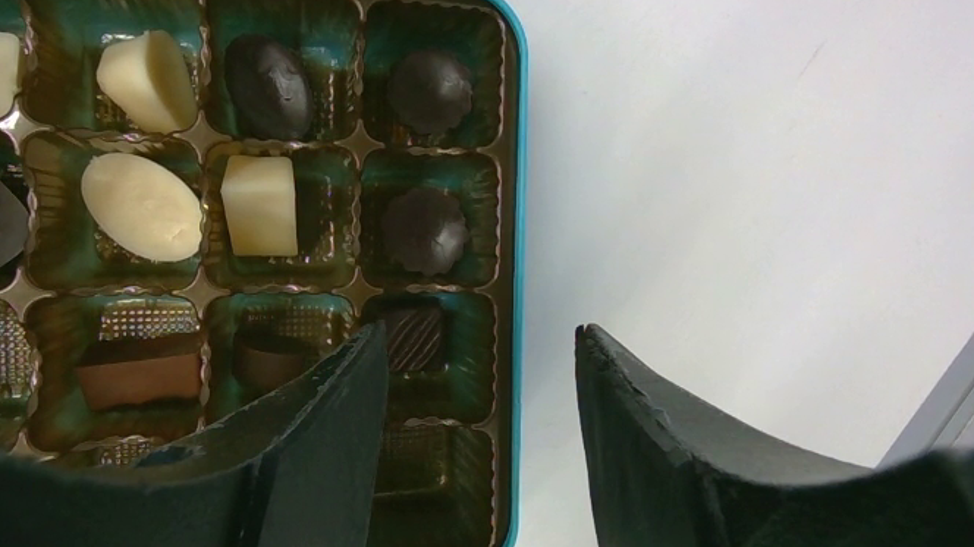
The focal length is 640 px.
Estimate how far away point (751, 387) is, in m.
0.288
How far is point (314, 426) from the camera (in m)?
0.087
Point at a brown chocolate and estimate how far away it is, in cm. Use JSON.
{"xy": [134, 371], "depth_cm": 18.7}
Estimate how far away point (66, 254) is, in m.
0.182
